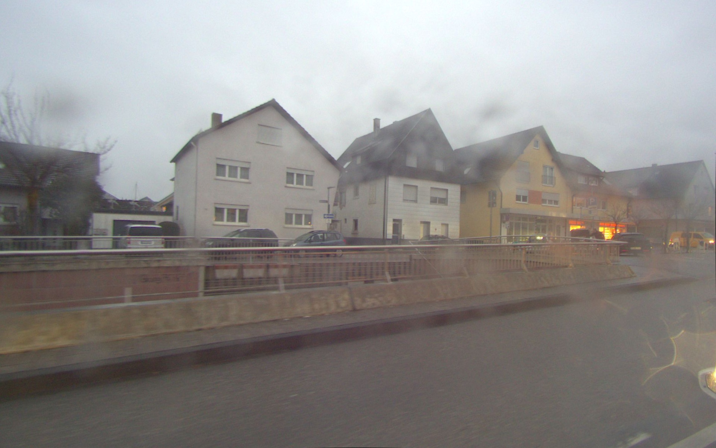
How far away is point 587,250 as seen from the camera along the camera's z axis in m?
10.4

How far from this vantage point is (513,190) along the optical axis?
38158 mm

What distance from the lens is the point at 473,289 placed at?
24.7 feet

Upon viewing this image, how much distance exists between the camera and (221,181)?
2348 cm

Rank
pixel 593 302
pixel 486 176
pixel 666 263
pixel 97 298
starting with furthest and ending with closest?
pixel 486 176
pixel 666 263
pixel 97 298
pixel 593 302

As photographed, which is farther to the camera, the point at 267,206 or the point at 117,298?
the point at 267,206

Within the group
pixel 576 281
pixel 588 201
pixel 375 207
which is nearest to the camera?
pixel 576 281

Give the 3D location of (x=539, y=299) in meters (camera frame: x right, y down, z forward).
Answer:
(3.65, 1.44, 7.53)

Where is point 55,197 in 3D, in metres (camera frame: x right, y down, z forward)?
(-20.82, -1.93, 25.04)

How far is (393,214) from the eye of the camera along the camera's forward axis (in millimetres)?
32293

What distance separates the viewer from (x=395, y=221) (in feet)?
108

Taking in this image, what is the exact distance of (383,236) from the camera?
32.1 m

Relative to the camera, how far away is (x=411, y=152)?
110ft

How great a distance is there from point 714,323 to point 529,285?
10.3 feet

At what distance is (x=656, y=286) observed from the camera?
9.61 m

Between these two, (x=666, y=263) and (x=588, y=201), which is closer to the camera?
(x=666, y=263)

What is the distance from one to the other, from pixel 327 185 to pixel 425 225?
12649 mm

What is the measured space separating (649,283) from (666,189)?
5828cm

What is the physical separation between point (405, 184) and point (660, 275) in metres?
23.4

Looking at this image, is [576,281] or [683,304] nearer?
[683,304]

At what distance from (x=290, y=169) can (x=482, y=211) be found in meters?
21.9

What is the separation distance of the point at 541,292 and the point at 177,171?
94.3 feet

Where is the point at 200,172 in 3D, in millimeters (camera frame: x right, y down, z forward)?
(-9918, -3243, 22730)
